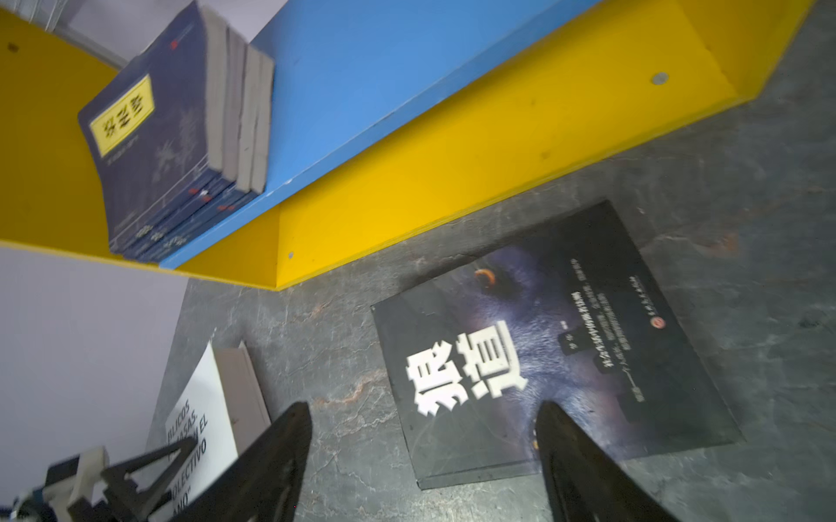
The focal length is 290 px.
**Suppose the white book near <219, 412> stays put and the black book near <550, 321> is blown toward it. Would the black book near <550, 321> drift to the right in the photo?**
No

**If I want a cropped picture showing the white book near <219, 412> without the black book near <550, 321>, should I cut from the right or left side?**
Right

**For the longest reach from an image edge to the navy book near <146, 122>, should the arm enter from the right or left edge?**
Right

